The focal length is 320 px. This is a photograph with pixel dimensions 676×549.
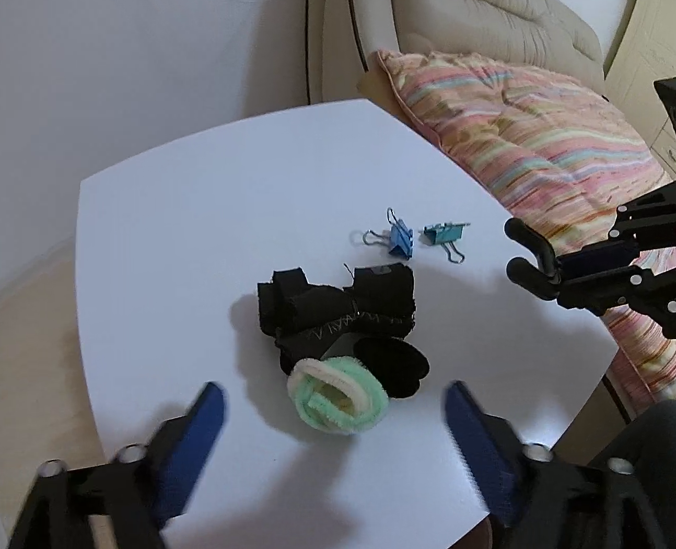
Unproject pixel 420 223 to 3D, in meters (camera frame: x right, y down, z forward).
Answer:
(0.061, -0.039, 0.234)

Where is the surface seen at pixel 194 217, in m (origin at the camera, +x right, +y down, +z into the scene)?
(-0.104, -0.043, 0.216)

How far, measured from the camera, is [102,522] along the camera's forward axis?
0.369 m

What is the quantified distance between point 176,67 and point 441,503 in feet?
2.979

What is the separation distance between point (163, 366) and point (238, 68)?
2.701ft

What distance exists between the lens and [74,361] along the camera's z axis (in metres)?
0.579

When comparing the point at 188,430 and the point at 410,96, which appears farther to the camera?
the point at 410,96

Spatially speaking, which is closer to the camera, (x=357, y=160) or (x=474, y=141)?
(x=357, y=160)

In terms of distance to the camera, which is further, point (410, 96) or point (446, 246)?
point (410, 96)

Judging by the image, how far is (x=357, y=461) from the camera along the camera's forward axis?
0.438 ft

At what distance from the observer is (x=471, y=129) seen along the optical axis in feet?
1.620

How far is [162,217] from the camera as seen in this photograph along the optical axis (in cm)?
21.4

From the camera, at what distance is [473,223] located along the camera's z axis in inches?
9.57

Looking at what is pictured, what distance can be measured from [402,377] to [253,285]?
0.100 m

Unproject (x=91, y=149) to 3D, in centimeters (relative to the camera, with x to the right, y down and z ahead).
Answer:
(-63.7, -34.6, 60.8)

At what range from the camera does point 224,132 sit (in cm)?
29.0

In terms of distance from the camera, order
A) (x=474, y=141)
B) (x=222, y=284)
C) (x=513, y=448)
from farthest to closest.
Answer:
(x=474, y=141), (x=222, y=284), (x=513, y=448)

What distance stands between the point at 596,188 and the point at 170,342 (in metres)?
0.659

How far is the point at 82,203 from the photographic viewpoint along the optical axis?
0.219 m

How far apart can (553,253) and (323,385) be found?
0.148 m

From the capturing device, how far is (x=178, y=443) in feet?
0.231

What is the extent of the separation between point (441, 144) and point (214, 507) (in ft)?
1.943

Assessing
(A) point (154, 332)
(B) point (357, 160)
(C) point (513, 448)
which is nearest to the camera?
(C) point (513, 448)
